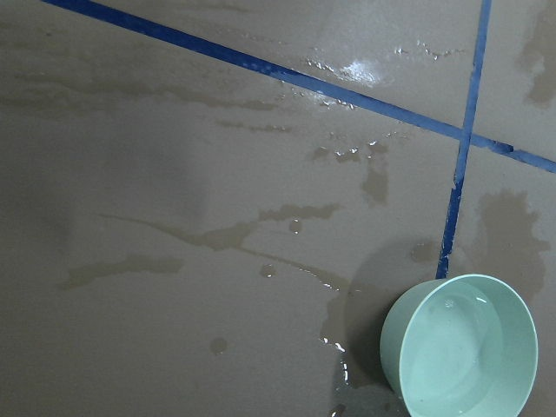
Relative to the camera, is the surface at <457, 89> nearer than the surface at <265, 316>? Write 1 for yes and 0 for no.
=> 0
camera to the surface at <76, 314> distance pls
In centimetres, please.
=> 24.8 cm.
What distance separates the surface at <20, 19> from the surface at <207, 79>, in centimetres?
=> 11.5 cm.
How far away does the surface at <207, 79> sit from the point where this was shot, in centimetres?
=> 27.4 cm.
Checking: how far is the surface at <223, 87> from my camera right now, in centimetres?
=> 27.7 cm.
